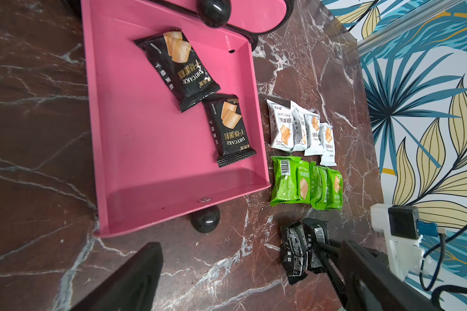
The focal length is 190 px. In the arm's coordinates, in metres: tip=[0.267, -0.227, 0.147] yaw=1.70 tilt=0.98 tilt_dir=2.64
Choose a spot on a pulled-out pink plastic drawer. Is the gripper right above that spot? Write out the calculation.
Pulled-out pink plastic drawer: at (160, 177)
Spot straight below the gripper: (163, 223)
Offset right in the image ≈ -0.011 m
Offset up in the image ≈ 0.042 m
Image right, in the arm's axes = (cos(yaw), sin(yaw)) = (cos(1.70), sin(1.70)) = (-0.129, 0.992)
Image up, in the arm's axes = (-sin(yaw), cos(yaw)) = (-0.992, -0.129)
Move = offset right * image right + offset up * image up = -0.011 * (-0.129, 0.992) + 0.042 * (-0.992, -0.129) = (-0.040, -0.016) m
Goal = tip + move = (0.267, -0.227) + (-0.040, -0.016) = (0.227, -0.243) m
Length of the move = sqrt((-0.040)^2 + (-0.016)^2) = 0.043 m
Lined up (within 0.02 m)? 0.043 >= 0.02, so no
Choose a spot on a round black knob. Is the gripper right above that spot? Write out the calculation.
Round black knob: at (214, 7)
Spot straight below the gripper: (163, 223)
Offset right in the image ≈ -0.011 m (measured parallel to the ground, though from here the point appears right of the landing spot)
Offset up in the image ≈ 0.163 m
Image right, in the arm's axes = (cos(yaw), sin(yaw)) = (cos(1.70), sin(1.70)) = (-0.129, 0.992)
Image up, in the arm's axes = (-sin(yaw), cos(yaw)) = (-0.992, -0.129)
Move = offset right * image right + offset up * image up = -0.011 * (-0.129, 0.992) + 0.163 * (-0.992, -0.129) = (-0.160, -0.032) m
Goal = tip + move = (0.267, -0.227) + (-0.160, -0.032) = (0.107, -0.259) m
Length of the move = sqrt((-0.160)^2 + (-0.032)^2) = 0.163 m
Lined up (within 0.02 m)? 0.163 >= 0.02, so no
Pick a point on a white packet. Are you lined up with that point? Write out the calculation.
White packet: at (281, 129)
Spot straight below the gripper: (163, 223)
Offset right in the image ≈ 0.162 m
Offset up in the image ≈ 0.123 m
Image right, in the arm's axes = (cos(yaw), sin(yaw)) = (cos(1.70), sin(1.70)) = (-0.129, 0.992)
Image up, in the arm's axes = (-sin(yaw), cos(yaw)) = (-0.992, -0.129)
Move = offset right * image right + offset up * image up = 0.162 * (-0.129, 0.992) + 0.123 * (-0.992, -0.129) = (-0.143, 0.145) m
Goal = tip + move = (0.267, -0.227) + (-0.143, 0.145) = (0.124, -0.082) m
Length of the move = sqrt((-0.143)^2 + 0.145^2) = 0.204 m
Lined up (within 0.02 m)? 0.204 >= 0.02, so no
